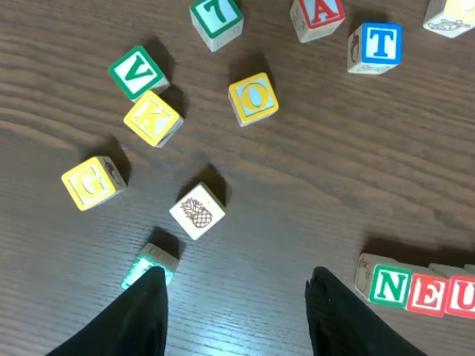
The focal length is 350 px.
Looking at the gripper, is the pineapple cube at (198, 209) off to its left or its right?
Left.
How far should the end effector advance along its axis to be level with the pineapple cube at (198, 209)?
14.1 cm.
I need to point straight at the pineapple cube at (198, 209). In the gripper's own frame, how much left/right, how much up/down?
Left: 2.6 cm and down: 6.8 cm.
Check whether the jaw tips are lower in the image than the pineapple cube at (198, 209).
Yes.
